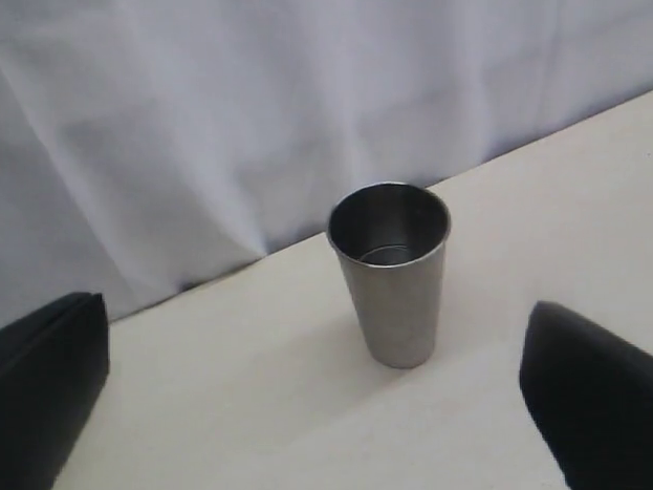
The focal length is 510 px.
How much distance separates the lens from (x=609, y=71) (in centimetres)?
62.7

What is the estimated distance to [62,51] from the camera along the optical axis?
1.231 feet

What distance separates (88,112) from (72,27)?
65 mm

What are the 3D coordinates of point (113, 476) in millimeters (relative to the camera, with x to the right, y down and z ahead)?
(-173, 188, 432)

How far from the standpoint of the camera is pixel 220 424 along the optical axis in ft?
1.47

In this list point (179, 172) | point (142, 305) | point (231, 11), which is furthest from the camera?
point (142, 305)

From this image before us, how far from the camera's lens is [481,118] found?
58.7 centimetres

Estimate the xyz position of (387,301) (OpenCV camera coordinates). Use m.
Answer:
(0.044, 0.041, 0.378)

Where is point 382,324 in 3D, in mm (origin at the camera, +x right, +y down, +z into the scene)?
(43, 62, 404)

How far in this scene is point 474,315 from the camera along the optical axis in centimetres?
48.3

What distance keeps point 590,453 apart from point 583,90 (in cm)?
64.3

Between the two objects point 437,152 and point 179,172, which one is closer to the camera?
point 179,172

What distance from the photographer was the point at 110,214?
0.47 metres

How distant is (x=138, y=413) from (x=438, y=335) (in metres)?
0.28

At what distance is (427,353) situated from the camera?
44.8cm

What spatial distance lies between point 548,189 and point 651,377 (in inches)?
21.69

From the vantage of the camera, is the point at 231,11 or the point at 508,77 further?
the point at 508,77

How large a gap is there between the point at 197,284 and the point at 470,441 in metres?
0.32

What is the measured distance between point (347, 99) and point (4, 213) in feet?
1.04

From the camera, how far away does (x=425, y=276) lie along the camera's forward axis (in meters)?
0.36

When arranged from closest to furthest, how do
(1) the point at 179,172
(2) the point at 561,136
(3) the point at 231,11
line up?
(3) the point at 231,11 < (1) the point at 179,172 < (2) the point at 561,136

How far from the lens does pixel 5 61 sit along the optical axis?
1.188ft
